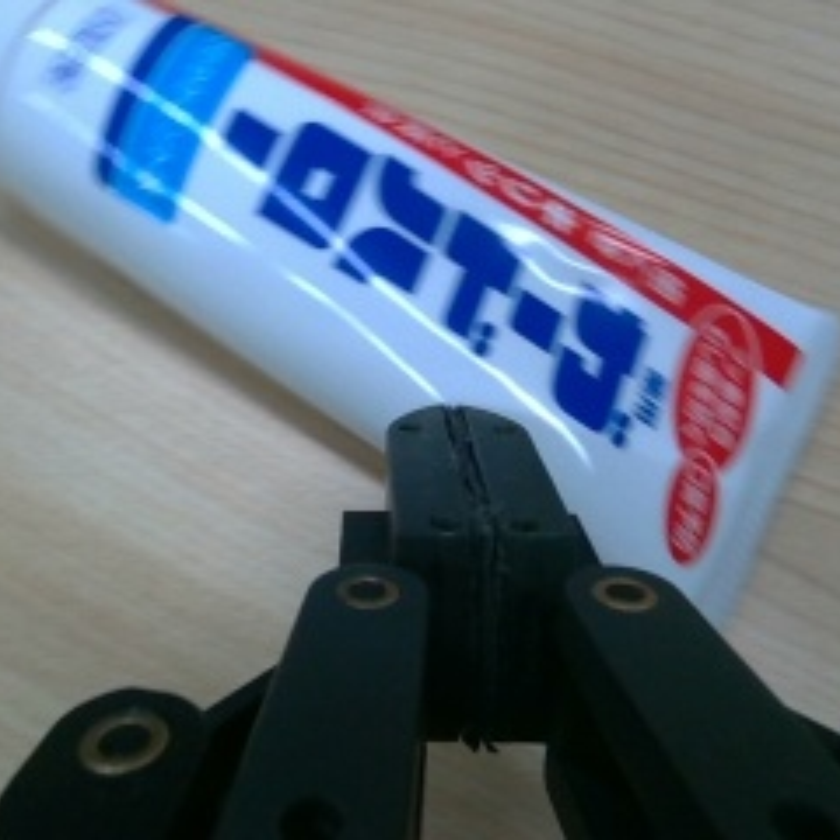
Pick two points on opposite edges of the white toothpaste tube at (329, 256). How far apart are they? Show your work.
Actual size ≈ 4.7 cm
Endpoints: (273, 375), (397, 113)
Size in pixels = √((397 − 273)² + (375 − 113)²) = 290 px
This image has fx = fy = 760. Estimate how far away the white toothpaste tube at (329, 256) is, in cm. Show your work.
Depth = focal length × actual size ÷ size in pixels = 760 × 4.7 ÷ 290 = 12.3 cm
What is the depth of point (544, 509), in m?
0.080
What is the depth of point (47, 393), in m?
0.133
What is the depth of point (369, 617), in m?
0.067
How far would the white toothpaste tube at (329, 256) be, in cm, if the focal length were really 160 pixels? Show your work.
Depth = focal length × actual size ÷ size in pixels = 160 × 4.7 ÷ 290 = 2.6 cm
